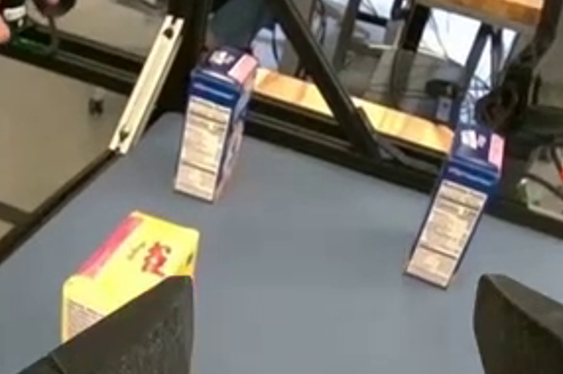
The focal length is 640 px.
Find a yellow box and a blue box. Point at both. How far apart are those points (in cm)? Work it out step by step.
Yellow box: at (146, 252), depth ≈ 31.8 cm
Blue box: at (221, 83), depth ≈ 50.7 cm
Gap across the image ≈ 11.8 cm
Depth gap = 50.7 − 31.8 = 18.9 cm
Distance = √(gap across the image² + depth gap²) = √(11.8² + 18.9²) = 22.3 cm
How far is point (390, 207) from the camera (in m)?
0.63
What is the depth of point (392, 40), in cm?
263.5
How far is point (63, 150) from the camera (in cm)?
183.9
